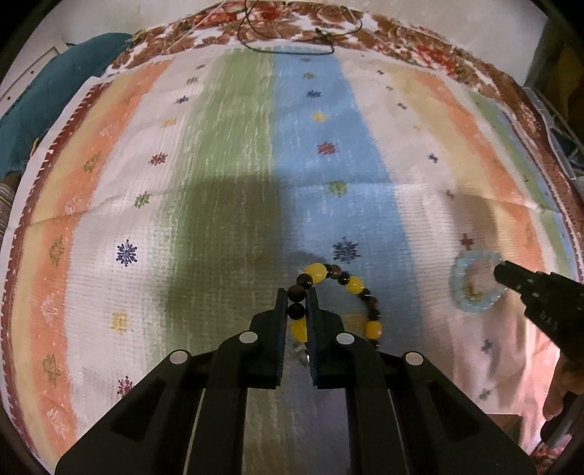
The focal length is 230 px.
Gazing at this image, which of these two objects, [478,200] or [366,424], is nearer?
[366,424]

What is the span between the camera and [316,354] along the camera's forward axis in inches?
2.87

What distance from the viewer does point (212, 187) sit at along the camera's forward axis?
0.191 metres

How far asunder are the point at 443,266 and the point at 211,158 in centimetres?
24.9

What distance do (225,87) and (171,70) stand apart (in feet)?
0.571

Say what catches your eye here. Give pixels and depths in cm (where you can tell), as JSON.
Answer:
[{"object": "striped cloth", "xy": [226, 153], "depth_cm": 20.8}, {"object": "thin dark cord", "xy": [292, 53]}, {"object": "teal cloth", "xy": [47, 95]}]

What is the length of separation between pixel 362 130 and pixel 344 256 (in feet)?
0.538

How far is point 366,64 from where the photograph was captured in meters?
0.336

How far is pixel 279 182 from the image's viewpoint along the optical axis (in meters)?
0.198

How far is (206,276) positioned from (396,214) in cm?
17.3

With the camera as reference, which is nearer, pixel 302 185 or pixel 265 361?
pixel 265 361

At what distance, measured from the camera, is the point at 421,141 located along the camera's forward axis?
0.243 metres

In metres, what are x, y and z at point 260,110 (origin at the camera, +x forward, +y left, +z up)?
(0.239, 0.043, 0.159)

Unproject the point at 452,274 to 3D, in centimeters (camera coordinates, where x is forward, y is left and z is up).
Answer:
(17.3, -14.8, -3.1)

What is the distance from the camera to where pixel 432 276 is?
0.171 meters

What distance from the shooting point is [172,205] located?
179mm

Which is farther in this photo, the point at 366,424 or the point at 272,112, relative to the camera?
the point at 272,112

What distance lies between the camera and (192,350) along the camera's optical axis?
133 millimetres
